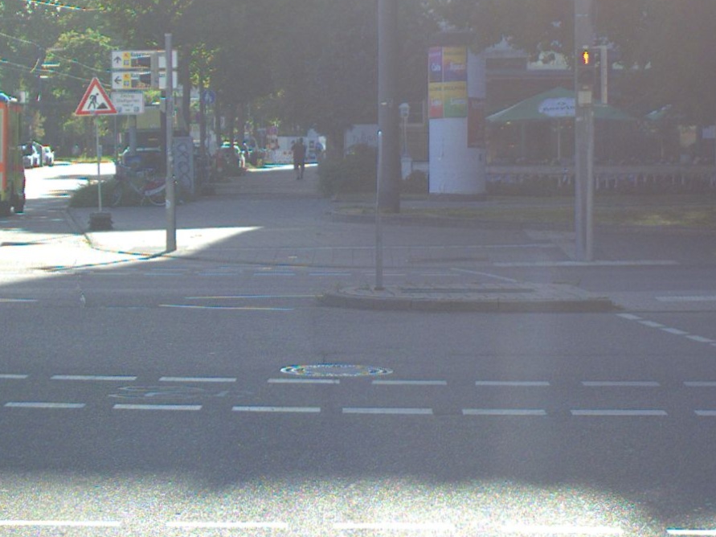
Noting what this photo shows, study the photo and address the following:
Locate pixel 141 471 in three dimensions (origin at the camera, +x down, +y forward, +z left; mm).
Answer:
(982, 13468, 1059)

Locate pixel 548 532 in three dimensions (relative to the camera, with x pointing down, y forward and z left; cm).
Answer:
(110, 1162, -80)

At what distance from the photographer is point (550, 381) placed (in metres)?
18.5

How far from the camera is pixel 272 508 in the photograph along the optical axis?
12099 mm

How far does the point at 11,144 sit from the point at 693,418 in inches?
1808

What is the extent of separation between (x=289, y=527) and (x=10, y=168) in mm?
50111

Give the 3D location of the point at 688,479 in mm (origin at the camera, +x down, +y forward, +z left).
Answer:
(1024, 13492, -1614)

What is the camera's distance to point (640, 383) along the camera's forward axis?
18.4m

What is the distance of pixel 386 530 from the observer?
11438 mm

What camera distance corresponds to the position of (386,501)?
12.5 meters

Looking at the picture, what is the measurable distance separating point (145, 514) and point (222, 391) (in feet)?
19.1

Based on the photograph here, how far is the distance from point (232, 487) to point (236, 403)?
404 centimetres

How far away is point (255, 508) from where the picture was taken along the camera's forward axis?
39.7ft

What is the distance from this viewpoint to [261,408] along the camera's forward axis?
16548mm

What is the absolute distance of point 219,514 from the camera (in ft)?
39.1

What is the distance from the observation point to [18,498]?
488 inches
